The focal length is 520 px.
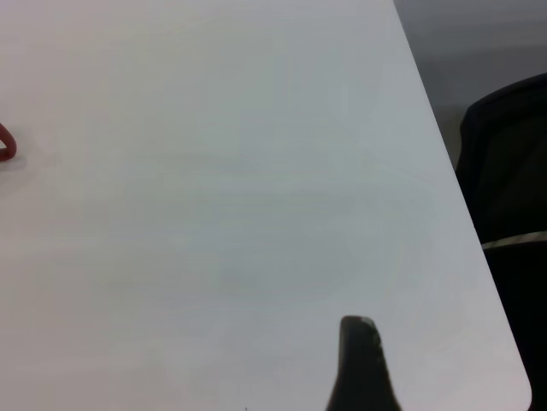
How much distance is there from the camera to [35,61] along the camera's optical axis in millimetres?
635

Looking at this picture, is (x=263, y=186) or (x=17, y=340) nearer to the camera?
(x=17, y=340)

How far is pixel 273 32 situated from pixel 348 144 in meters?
0.201

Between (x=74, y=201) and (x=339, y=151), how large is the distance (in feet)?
0.959

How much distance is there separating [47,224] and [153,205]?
0.104m

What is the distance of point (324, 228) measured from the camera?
1.775ft

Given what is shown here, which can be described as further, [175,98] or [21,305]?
[175,98]

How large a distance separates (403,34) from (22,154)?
49.9 centimetres

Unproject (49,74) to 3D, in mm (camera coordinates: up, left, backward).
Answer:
(161, 260, -625)

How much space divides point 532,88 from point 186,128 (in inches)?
17.09

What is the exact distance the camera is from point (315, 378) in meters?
0.461

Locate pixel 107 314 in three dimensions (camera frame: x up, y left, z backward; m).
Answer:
(-0.096, 0.147, -0.478)

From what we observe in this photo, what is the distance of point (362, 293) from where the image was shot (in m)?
0.506

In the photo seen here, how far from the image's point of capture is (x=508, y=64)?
3.298 feet

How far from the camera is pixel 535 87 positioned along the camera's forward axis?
0.662 meters

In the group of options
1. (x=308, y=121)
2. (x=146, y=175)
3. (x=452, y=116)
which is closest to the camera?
(x=146, y=175)

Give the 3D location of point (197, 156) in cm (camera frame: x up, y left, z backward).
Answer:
(6.0, 8.0, -57.8)

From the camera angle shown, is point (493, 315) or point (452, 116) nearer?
point (493, 315)

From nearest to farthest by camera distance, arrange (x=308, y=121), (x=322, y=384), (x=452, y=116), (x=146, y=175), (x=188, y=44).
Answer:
(x=322, y=384) → (x=146, y=175) → (x=308, y=121) → (x=188, y=44) → (x=452, y=116)

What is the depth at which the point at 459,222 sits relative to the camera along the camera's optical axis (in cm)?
55.7

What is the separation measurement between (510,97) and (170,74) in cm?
42.2

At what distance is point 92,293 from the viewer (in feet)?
1.599

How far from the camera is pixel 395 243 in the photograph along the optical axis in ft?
1.763
